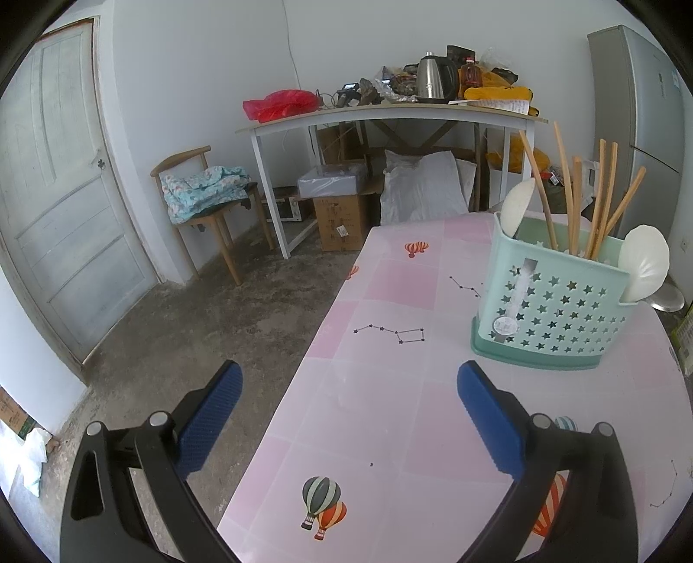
Measured from the camera, the point at <360, 383> is 259 mm away.
Relative to the camera, the point at <441, 302> sits at a depth of 332 mm.
The distance between the lens and the point at <212, 213> is 1029 mm.
